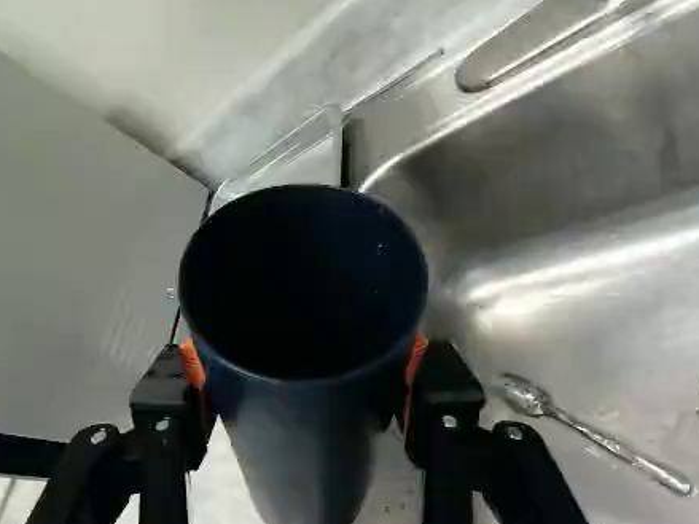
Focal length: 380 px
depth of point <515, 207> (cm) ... 40.3
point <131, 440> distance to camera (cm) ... 11.5
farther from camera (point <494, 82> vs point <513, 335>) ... point <513, 335>
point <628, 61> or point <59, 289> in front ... point <628, 61>
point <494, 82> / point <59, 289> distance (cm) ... 43.0
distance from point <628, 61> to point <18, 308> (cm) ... 51.9
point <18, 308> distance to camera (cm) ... 30.2
